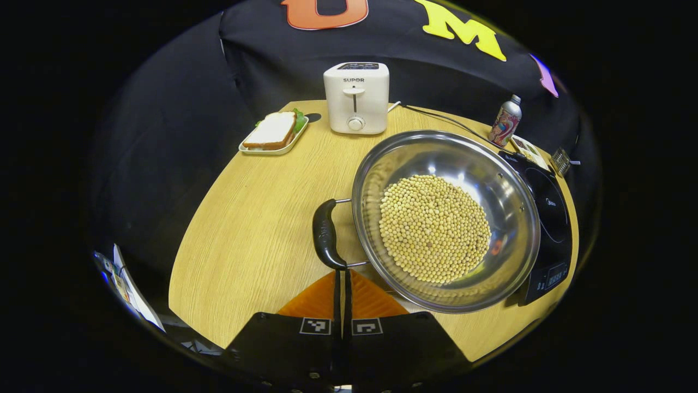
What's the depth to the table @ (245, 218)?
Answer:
0.238 meters
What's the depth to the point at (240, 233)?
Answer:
0.222 meters
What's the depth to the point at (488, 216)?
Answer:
0.204 meters
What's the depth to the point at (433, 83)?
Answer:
0.398 meters
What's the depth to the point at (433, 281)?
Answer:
0.169 meters
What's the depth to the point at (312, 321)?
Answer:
0.066 meters
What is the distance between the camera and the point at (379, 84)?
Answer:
0.232 meters
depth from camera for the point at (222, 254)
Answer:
0.201 meters
